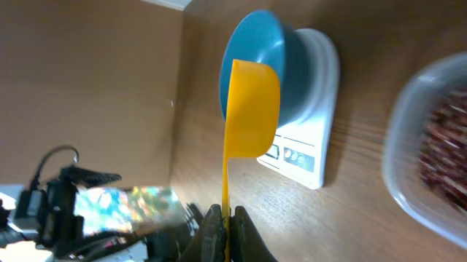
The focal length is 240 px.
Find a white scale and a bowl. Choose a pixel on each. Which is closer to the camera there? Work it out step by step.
White scale: pixel (294, 157), depth: about 35.3 cm
Bowl: pixel (430, 206), depth: about 21.6 cm
Compare the depths: 21.6 < 35.3
Closer: bowl
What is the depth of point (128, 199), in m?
2.681
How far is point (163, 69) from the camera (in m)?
1.044
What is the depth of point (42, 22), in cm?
84.9
